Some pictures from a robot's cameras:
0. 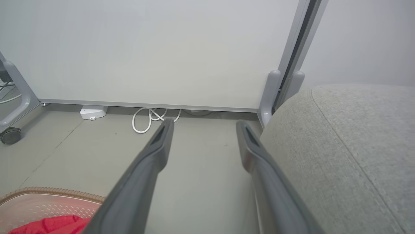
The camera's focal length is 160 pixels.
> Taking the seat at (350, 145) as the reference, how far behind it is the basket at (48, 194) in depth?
12.9cm
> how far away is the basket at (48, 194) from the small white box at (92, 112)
44.2cm
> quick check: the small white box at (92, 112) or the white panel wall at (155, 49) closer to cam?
the white panel wall
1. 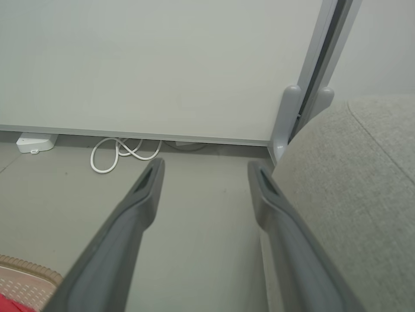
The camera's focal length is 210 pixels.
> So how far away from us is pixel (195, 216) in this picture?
48.6cm
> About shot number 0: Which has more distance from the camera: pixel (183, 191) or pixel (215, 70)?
pixel (215, 70)
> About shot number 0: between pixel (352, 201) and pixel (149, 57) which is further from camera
pixel (149, 57)
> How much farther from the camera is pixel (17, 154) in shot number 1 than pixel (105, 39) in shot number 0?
13.1cm
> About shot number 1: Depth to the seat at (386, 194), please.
13.2cm
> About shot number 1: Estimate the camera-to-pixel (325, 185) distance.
17.9cm
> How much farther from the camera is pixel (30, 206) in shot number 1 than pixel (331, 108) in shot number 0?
27.3cm
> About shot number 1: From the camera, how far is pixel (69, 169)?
57.2cm
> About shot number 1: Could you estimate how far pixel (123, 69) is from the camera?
47.5cm
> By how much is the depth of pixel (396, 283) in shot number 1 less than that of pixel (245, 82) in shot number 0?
44.5cm
